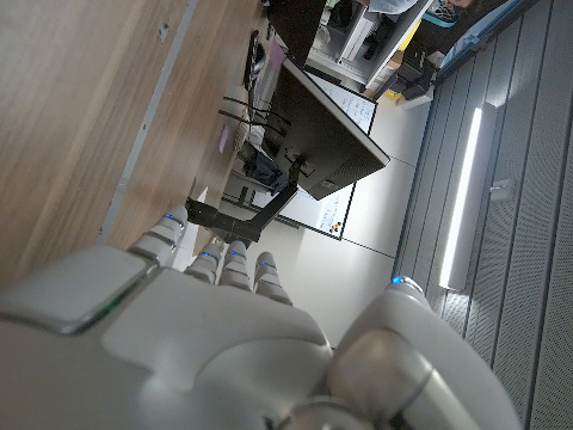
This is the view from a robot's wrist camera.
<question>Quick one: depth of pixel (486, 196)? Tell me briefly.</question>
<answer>Depth: 1.72 metres.</answer>
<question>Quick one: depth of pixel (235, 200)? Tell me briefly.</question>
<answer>Depth: 2.15 metres.</answer>
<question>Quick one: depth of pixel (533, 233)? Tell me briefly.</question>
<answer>Depth: 1.35 metres.</answer>
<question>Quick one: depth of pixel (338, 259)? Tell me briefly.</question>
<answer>Depth: 2.38 metres.</answer>
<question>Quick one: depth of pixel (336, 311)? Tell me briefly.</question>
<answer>Depth: 2.33 metres.</answer>
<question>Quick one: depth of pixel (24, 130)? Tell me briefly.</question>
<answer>Depth: 0.14 metres.</answer>
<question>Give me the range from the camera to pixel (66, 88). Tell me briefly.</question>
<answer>0.16 metres from the camera.</answer>
